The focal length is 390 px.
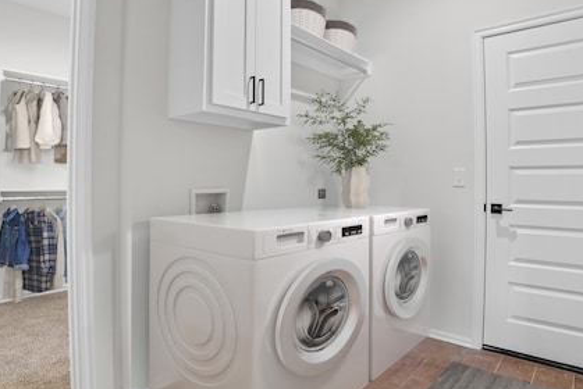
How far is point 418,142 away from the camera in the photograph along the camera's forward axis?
2.82 meters

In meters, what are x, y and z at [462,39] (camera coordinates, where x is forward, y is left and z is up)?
(2.63, -1.15, 1.04)

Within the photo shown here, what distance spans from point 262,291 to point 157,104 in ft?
3.62

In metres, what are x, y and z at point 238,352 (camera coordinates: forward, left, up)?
(1.44, 0.19, -0.58)

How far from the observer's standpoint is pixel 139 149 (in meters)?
1.86

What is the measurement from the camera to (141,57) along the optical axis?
187 centimetres

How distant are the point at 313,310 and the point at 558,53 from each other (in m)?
2.07

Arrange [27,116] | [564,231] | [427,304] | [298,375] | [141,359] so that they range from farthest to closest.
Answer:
1. [27,116]
2. [427,304]
3. [564,231]
4. [141,359]
5. [298,375]

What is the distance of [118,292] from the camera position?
1856 mm

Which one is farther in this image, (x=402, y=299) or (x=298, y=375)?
(x=402, y=299)

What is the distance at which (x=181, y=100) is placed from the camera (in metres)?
1.88

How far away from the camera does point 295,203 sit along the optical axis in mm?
2779

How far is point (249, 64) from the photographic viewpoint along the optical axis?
1.94 m

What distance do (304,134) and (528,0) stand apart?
5.30 ft

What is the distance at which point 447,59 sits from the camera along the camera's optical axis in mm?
2690

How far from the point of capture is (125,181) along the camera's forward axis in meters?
1.83

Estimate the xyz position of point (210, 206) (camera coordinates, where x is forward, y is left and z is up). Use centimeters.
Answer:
(220, 46, -7)

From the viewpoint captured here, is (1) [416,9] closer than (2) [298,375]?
No

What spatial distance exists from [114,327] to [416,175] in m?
2.14

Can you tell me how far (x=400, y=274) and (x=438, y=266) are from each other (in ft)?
1.78

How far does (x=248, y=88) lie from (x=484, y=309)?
2.06 m

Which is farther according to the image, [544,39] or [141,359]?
[544,39]

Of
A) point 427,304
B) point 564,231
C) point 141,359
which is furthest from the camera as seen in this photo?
point 427,304
